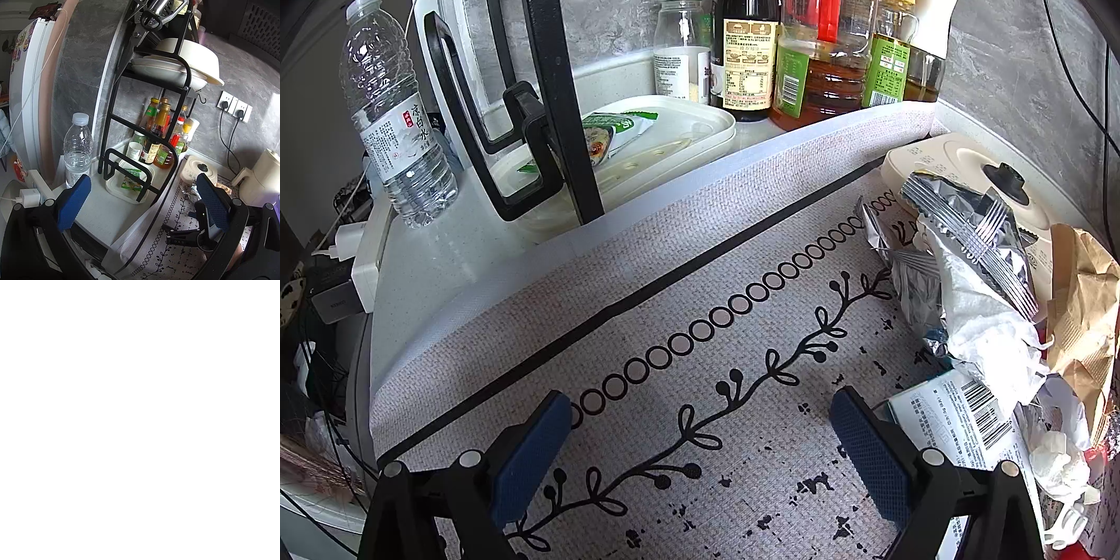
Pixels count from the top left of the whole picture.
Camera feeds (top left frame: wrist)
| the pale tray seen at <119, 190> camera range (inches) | 13.9 |
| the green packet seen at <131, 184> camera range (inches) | 14.9 |
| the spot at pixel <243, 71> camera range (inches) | 16.5 |
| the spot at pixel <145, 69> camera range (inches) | 10.0 |
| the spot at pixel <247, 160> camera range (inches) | 20.8 |
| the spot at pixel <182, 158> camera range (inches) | 24.3 |
